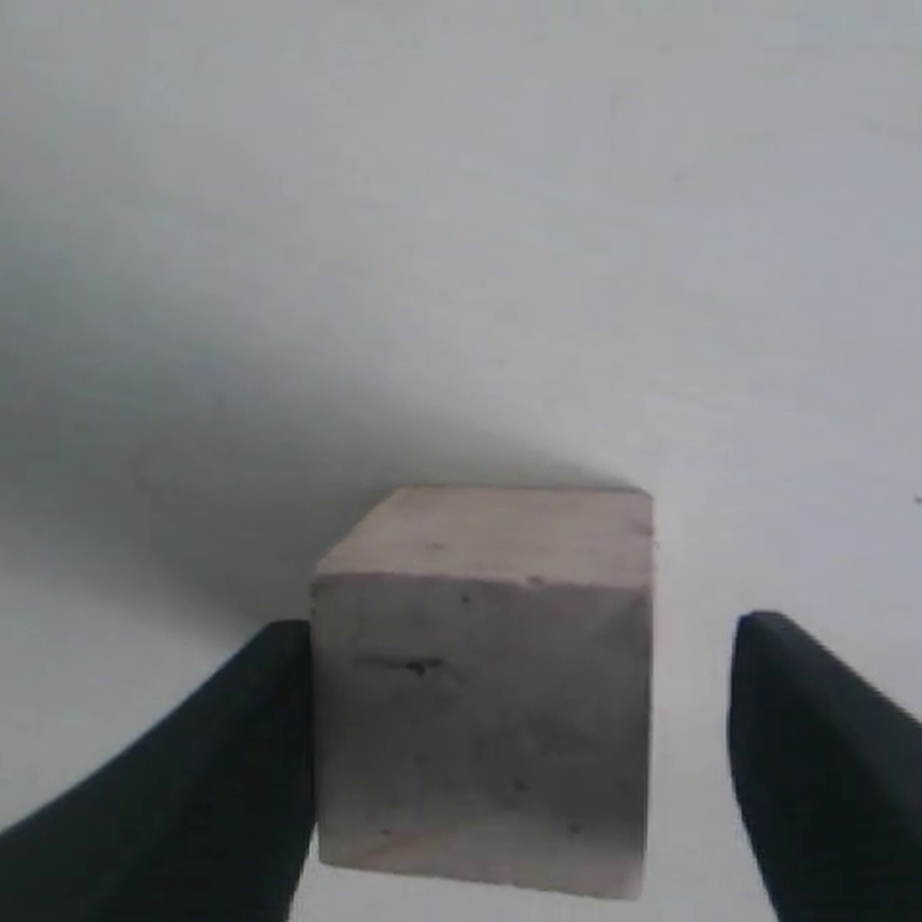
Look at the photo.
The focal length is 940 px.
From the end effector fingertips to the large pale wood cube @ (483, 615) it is 0.03 m.
